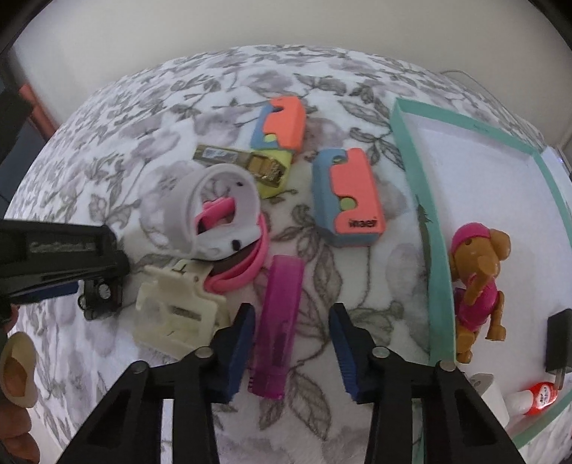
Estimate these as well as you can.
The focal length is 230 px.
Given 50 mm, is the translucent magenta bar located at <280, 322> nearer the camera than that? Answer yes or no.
no
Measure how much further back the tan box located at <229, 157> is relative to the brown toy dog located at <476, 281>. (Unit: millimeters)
71 mm
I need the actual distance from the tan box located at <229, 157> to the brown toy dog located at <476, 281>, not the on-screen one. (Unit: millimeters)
162 mm
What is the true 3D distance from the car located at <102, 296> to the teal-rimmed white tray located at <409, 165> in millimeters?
239 mm
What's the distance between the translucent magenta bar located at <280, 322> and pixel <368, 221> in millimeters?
74 mm
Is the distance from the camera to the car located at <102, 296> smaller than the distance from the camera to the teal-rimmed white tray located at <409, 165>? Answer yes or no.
yes
